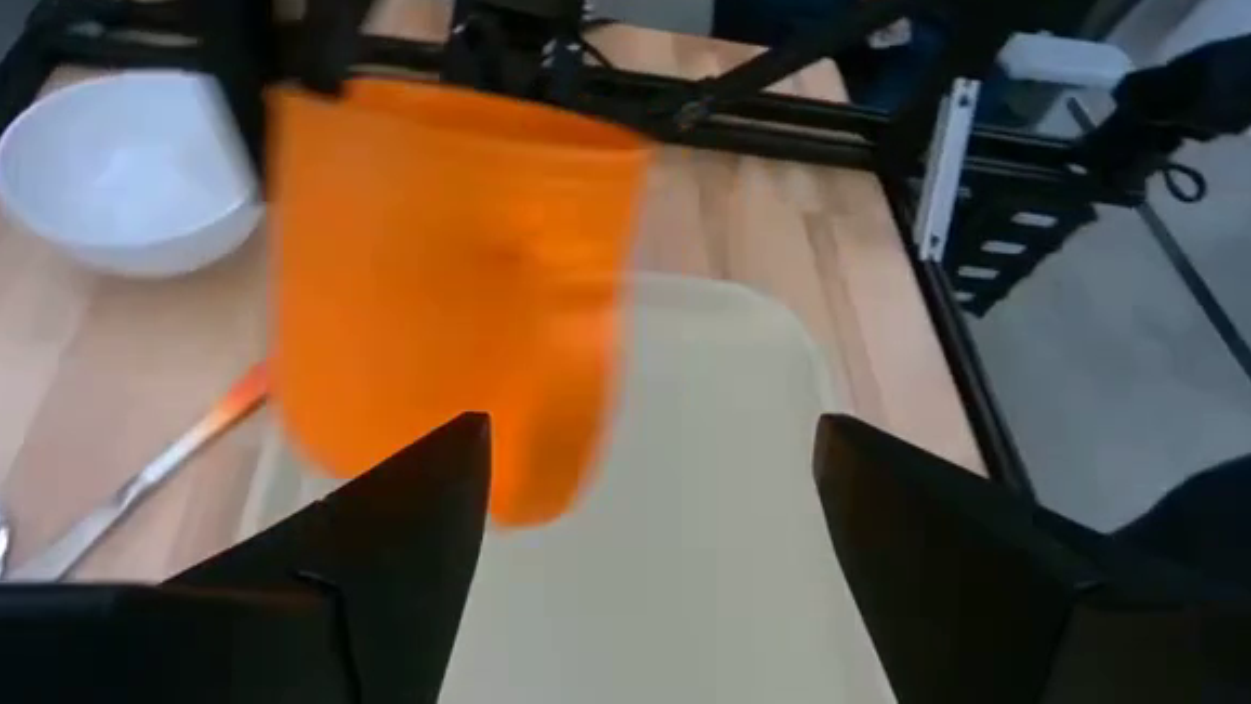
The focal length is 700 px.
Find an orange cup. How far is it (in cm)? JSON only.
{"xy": [455, 193], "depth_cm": 13.1}
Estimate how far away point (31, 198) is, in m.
0.408
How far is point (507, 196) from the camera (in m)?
0.132
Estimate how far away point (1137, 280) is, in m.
1.894
